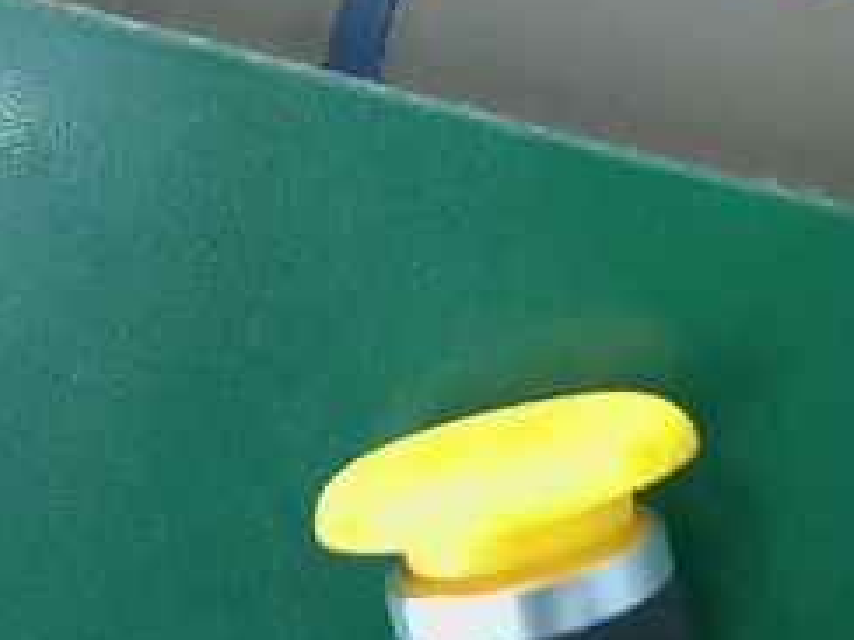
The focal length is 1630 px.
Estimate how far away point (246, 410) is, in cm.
18.5
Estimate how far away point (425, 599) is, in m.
0.17
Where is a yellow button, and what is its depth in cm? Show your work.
Pixel: (509, 494)
Edges: (322, 543), (696, 450)
Size in pixels = √((696 − 322)² + (543 − 450)²) = 385 px
Physical size ≈ 4.1 cm
Distance from the camera = focal length × physical size / size in pixels = 1630 × 4.1 / 385 = 17.4 cm
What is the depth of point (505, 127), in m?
0.18
